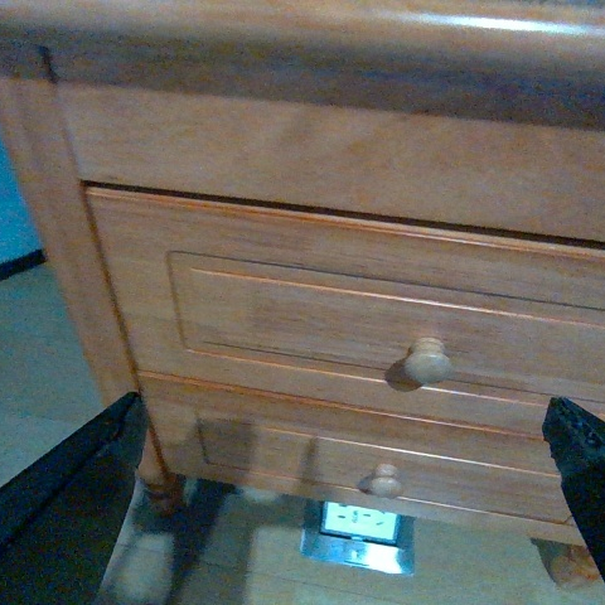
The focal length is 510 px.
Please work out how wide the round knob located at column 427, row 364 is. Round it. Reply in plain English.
The breadth of the round knob located at column 427, row 364 is about 2cm.

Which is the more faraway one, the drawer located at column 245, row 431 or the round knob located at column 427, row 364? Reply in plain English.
Looking at the drawer located at column 245, row 431 and the round knob located at column 427, row 364, the one further back is the drawer.

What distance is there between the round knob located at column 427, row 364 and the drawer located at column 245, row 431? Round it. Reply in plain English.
Between the round knob located at column 427, row 364 and the drawer located at column 245, row 431, the distance is 16cm.

